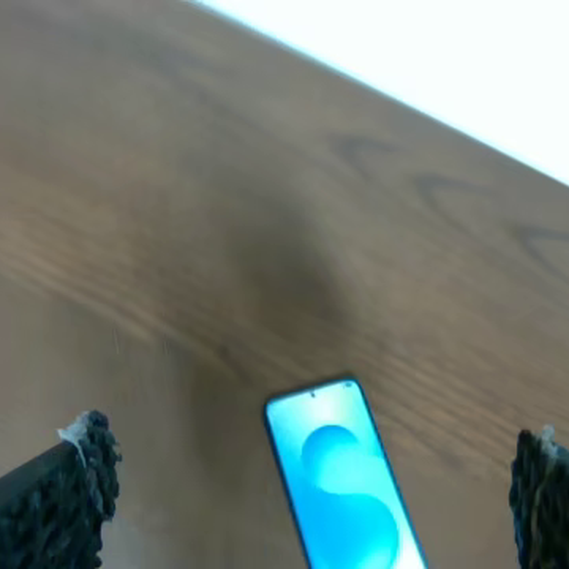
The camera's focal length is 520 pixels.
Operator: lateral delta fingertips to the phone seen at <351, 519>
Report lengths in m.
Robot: Right 0.021 metres.
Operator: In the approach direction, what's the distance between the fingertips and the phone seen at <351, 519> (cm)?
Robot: 15.9 centimetres.
